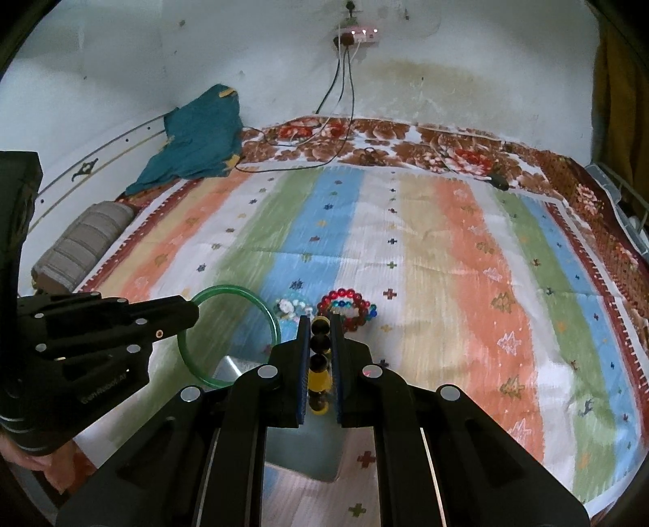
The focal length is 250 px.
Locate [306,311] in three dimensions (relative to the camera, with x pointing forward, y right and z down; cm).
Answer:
(33.4, -2.4, 6.4)

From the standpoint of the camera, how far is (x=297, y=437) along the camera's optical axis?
21.6 centimetres

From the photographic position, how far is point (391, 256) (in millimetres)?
407

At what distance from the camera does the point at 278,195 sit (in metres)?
0.59

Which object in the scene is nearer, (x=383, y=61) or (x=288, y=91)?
(x=383, y=61)

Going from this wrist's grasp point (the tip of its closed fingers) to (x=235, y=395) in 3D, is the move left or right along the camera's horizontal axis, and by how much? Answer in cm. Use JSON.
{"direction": "left", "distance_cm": 2.6}

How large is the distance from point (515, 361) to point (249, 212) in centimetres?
58.4

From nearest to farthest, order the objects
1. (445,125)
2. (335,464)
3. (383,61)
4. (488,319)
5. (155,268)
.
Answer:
(335,464)
(488,319)
(155,268)
(383,61)
(445,125)

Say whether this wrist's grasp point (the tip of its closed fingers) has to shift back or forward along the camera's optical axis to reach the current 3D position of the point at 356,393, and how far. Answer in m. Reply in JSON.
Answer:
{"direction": "back", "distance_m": 0.061}

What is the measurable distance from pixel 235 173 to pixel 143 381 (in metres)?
0.77

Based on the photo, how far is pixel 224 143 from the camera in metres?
0.81

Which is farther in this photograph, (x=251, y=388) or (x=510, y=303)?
(x=510, y=303)

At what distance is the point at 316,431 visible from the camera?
0.22 m

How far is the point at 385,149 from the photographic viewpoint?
0.76 m

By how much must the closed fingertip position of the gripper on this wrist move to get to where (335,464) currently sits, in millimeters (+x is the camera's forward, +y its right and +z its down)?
(61, 10, 164)

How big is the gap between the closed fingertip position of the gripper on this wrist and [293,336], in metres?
0.20

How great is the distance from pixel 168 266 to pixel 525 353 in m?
0.63

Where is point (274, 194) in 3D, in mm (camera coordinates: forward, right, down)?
(598, -122, -175)

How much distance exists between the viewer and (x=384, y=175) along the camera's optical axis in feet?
2.12

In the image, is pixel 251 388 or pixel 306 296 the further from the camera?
pixel 306 296

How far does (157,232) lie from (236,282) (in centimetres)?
33.3

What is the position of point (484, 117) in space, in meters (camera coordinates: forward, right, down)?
(0.705, 0.633, -0.582)

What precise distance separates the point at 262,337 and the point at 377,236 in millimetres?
267

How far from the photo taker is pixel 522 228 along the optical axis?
1.495 feet

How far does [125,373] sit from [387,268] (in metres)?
0.37

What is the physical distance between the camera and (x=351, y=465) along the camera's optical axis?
187 mm

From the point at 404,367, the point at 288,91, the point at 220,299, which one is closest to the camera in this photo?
the point at 404,367
